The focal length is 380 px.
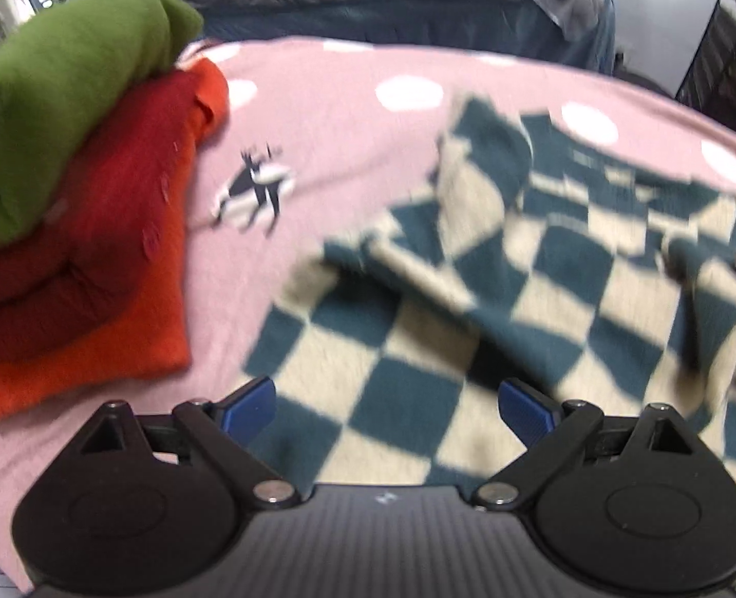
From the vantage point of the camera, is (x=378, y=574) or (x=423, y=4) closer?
(x=378, y=574)

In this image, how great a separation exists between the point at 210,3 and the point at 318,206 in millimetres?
1172

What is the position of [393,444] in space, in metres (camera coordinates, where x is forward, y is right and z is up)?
(0.200, 0.013, -0.081)

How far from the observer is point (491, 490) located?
6.2 centimetres

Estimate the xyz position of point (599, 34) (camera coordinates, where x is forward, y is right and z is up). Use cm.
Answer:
(61.0, 54.5, 63.0)

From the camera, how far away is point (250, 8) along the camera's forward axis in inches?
33.85

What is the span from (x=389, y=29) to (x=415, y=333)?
0.88m

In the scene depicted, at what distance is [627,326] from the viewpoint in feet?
0.68

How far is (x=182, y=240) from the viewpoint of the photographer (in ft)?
0.85

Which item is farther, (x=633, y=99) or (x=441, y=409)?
(x=633, y=99)

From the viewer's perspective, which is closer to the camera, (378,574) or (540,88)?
(378,574)

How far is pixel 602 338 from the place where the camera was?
212 mm

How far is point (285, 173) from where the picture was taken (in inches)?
12.17

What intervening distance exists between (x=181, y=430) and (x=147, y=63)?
28.0cm

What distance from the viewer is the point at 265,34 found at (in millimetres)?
930

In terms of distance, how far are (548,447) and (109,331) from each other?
0.24 meters

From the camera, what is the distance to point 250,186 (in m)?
0.30

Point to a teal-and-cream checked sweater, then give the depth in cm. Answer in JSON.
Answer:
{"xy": [484, 277], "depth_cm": 22.4}
